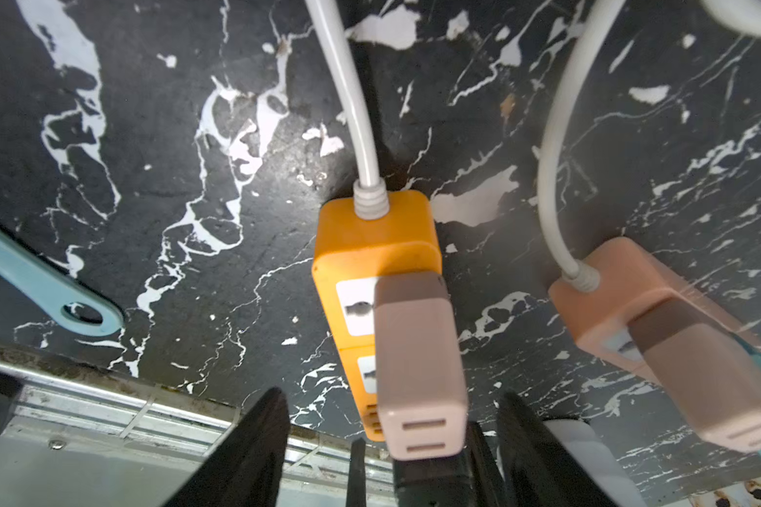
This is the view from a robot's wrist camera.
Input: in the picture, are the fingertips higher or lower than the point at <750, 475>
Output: Higher
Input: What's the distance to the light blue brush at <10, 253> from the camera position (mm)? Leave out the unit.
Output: 140
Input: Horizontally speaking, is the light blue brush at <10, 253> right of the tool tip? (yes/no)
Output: No
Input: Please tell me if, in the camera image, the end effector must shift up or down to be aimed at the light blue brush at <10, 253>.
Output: up
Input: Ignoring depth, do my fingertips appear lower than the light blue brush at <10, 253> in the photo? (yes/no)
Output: Yes
